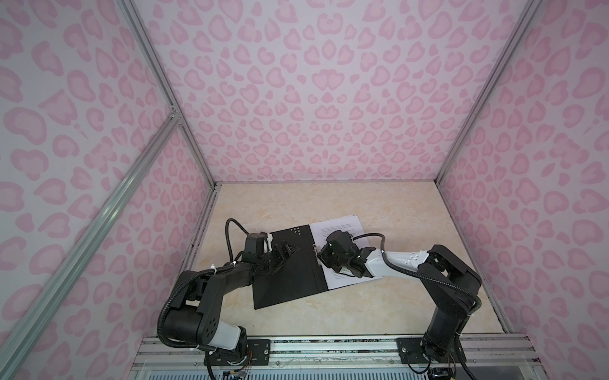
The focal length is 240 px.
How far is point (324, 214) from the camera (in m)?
1.105
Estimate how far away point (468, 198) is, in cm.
106.6
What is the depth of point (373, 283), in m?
0.895
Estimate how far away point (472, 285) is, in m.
0.491
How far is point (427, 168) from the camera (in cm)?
122.0
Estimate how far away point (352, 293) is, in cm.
88.2
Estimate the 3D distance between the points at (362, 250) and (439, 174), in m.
0.771
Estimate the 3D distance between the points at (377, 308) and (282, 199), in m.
0.638
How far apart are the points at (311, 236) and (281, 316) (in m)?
0.336
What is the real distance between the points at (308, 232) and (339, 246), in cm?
32.9
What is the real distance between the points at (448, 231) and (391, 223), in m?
0.241
